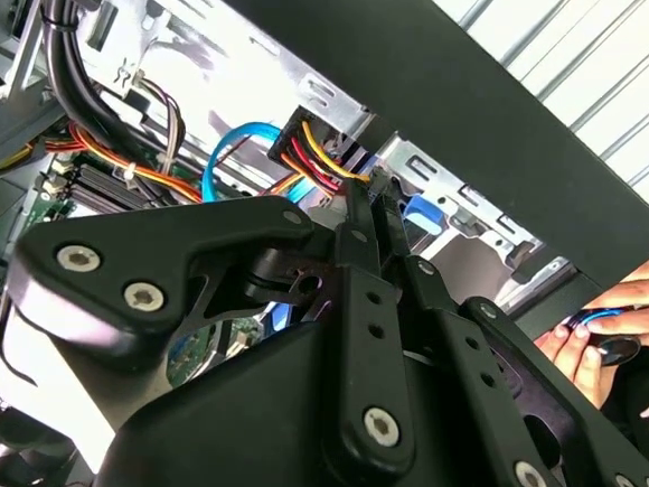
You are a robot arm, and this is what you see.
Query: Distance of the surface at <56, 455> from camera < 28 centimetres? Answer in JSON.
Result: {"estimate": false}
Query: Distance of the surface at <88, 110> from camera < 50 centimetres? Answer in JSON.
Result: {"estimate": true}
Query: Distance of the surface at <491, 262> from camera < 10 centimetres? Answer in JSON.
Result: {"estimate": false}
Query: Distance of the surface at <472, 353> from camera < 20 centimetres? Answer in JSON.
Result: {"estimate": true}
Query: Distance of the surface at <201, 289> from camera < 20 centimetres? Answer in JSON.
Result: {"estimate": true}
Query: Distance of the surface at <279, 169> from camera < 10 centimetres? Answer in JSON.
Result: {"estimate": false}
